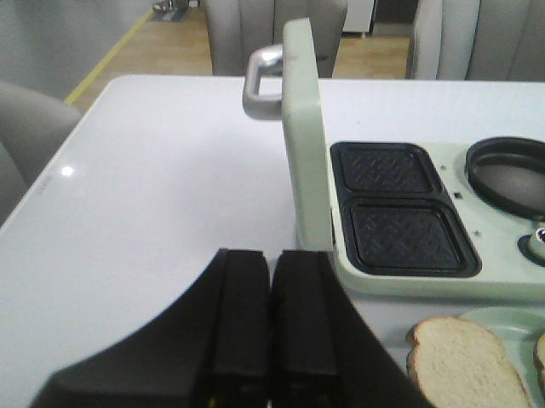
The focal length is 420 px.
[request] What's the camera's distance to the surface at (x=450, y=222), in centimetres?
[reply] 48.1cm
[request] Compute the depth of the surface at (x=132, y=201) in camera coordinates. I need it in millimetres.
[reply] 593mm
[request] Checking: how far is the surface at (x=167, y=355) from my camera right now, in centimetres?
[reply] 6.9cm
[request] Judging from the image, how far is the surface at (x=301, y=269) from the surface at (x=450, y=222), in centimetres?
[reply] 42.5cm
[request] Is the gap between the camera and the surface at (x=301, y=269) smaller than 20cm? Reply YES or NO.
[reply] YES
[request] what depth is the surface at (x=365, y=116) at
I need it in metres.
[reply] 0.793m
